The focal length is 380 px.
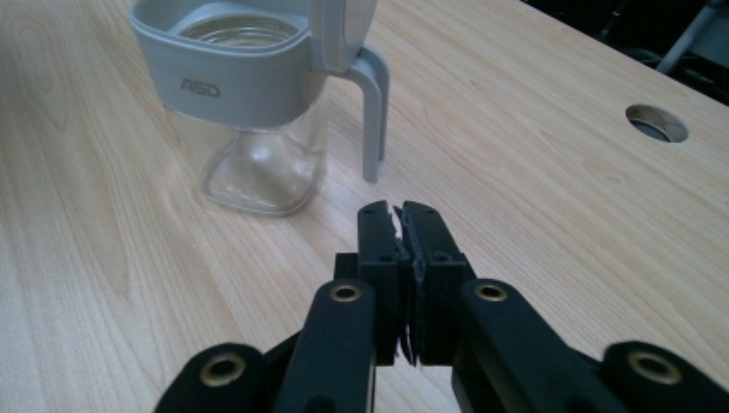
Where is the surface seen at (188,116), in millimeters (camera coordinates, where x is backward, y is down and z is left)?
(-166, -40, 78)

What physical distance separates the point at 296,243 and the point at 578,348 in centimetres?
15.7

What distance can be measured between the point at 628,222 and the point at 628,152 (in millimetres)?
75

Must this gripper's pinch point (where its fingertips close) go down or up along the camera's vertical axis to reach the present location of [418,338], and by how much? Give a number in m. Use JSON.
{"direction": "down", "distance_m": 0.021}

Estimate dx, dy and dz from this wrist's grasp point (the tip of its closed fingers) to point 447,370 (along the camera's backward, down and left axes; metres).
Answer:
(-0.063, 0.071, -0.031)

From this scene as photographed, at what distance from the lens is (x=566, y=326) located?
0.195 metres

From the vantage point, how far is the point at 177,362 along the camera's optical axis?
0.167m

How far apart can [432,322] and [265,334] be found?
12.5cm

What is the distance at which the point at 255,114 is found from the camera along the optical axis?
158mm

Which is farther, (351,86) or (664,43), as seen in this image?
(664,43)

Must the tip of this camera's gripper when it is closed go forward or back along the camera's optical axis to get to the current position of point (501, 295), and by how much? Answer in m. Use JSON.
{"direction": "back", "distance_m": 0.044}

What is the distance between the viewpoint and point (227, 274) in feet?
0.643

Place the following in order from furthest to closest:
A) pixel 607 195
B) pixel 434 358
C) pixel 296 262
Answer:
pixel 607 195 > pixel 296 262 > pixel 434 358

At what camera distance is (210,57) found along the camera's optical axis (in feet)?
0.458

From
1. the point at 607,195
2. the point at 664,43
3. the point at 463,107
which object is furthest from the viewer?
the point at 664,43

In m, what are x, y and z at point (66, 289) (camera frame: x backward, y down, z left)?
(-0.183, 0.042, 0.147)

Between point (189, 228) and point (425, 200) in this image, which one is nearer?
point (189, 228)

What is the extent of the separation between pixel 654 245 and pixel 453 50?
236 millimetres

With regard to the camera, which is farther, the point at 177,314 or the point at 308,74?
the point at 177,314

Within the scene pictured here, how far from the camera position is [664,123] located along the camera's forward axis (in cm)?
31.5

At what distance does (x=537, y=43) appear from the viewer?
1.251ft

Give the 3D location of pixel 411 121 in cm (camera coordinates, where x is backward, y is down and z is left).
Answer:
(-28.7, -6.5, -3.7)

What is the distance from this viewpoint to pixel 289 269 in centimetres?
20.1

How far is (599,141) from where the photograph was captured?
0.292m

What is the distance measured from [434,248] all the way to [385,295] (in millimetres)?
15

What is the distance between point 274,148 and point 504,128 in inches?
7.00

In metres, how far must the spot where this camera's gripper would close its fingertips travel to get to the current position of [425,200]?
0.131
